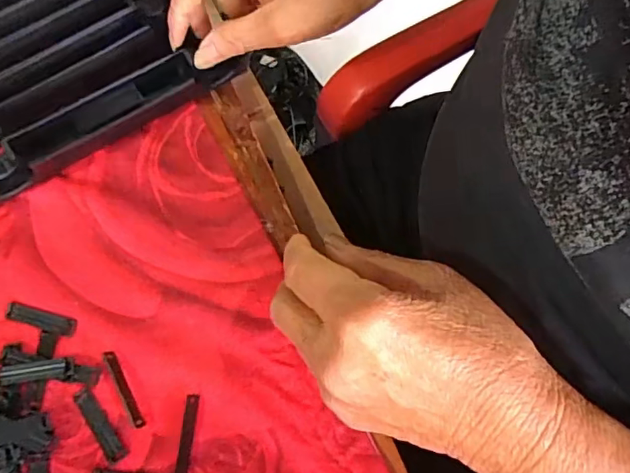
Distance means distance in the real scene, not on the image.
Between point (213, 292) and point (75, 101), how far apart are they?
0.518ft

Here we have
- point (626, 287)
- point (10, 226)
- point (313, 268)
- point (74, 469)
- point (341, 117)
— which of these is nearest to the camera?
point (626, 287)

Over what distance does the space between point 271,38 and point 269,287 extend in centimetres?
15.3

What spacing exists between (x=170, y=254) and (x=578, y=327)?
231mm

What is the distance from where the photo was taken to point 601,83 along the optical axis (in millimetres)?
191

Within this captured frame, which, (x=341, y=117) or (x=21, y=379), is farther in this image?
(x=341, y=117)

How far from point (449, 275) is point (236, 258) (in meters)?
0.14

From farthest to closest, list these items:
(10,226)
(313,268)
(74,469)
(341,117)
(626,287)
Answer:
(341,117) → (10,226) → (74,469) → (313,268) → (626,287)

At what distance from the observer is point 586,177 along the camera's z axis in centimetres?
19.4

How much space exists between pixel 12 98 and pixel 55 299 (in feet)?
0.44

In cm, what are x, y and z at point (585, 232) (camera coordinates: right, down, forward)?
(10.5, -0.1, 20.0)

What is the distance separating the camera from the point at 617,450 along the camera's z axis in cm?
19.2

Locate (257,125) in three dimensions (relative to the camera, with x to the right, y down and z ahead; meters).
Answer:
(-0.042, -0.081, 0.386)

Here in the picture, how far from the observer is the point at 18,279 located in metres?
0.32

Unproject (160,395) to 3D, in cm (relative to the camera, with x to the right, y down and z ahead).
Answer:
(-8.7, 9.0, 29.9)

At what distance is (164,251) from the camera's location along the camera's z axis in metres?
0.33

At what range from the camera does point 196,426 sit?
0.962 feet

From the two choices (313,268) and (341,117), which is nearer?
(313,268)

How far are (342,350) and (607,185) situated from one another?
4.60 inches

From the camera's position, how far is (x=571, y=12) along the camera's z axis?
209mm

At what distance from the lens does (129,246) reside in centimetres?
33.1

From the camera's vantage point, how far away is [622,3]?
0.18m

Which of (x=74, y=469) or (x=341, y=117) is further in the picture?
(x=341, y=117)
